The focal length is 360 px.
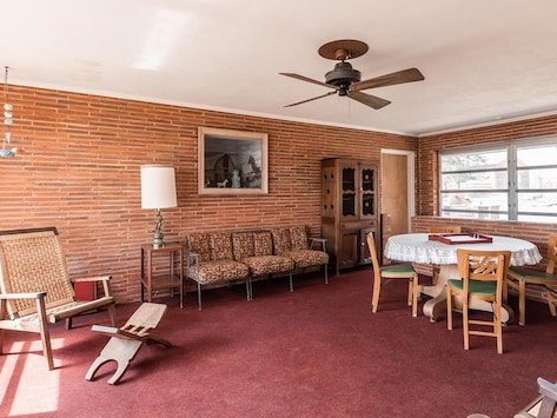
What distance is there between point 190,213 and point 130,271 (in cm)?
103

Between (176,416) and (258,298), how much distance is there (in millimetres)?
2466

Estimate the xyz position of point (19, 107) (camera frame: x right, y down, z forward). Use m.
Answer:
(-2.73, -1.07, 3.93)

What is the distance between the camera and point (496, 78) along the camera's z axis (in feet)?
12.2

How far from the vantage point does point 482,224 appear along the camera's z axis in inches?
192

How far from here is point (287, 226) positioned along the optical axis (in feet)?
18.8

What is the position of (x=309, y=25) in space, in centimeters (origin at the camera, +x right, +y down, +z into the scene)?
(22, -133, 259)

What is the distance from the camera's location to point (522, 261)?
3.29m

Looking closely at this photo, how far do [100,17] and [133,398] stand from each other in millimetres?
2564

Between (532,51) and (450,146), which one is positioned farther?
(450,146)

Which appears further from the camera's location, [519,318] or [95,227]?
[95,227]

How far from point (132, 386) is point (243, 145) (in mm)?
3535

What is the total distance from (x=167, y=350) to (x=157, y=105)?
302cm

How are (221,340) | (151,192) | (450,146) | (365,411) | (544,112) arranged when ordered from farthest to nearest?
(450,146) > (544,112) > (151,192) > (221,340) > (365,411)

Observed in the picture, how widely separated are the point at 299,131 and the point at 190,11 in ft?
11.6

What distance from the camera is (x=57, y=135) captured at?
4109 millimetres

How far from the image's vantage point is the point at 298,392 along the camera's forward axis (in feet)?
7.96

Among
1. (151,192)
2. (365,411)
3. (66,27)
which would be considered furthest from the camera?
(151,192)

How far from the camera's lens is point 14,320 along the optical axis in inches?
118

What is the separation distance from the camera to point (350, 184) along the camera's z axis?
5947 millimetres

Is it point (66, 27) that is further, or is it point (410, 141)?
point (410, 141)

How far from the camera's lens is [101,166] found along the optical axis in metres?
4.36

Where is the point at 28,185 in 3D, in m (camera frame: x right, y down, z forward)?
(-2.67, -0.25, 3.99)
